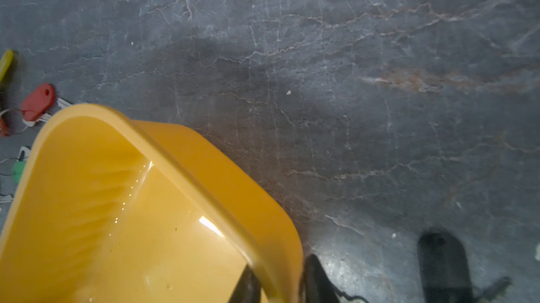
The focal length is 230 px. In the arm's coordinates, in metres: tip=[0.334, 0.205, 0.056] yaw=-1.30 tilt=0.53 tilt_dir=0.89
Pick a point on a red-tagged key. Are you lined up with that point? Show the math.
Red-tagged key: pixel (39, 99)
Going straight down, the gripper lands at: (284, 261)
Gap right in the image: about -0.264 m
Gap up in the image: about 0.073 m
Image right, in the arm's axes = (cos(yaw), sin(yaw)) = (cos(-1.30), sin(-1.30)) = (0.267, -0.964)
Image up, in the arm's axes = (-sin(yaw), cos(yaw)) = (0.964, 0.267)
Move = gap right * image right + gap up * image up = -0.264 * (0.267, -0.964) + 0.073 * (0.964, 0.267) = (0.000, 0.274) m
Goal = tip + move = (0.334, 0.205) + (0.000, 0.274) = (0.334, 0.479) m
Distance to move = sqrt(0.000^2 + 0.274^2) = 0.274 m
Lined up (within 0.02 m)? 0.274 >= 0.02, so no
